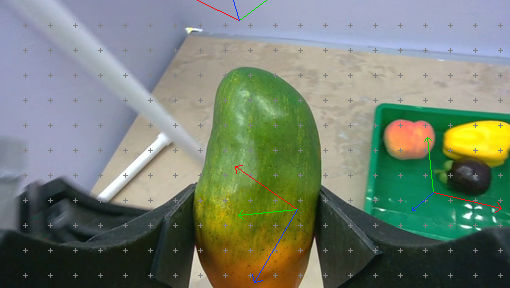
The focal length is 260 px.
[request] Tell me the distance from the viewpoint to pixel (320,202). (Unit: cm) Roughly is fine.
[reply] 13cm
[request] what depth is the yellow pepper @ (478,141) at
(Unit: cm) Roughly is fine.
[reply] 42cm
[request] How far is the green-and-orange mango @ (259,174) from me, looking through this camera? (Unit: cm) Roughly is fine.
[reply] 11cm
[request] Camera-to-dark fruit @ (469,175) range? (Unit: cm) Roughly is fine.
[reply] 40cm
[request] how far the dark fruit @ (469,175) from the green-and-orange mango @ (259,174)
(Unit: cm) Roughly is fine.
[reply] 44cm
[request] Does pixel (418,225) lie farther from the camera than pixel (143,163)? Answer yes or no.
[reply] No
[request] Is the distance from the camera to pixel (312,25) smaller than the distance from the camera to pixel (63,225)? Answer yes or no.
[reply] No
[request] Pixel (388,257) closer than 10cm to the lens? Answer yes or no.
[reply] Yes
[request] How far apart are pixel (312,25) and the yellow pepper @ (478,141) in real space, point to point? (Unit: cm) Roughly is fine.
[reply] 45cm
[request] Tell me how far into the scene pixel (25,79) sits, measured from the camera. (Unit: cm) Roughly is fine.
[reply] 49cm
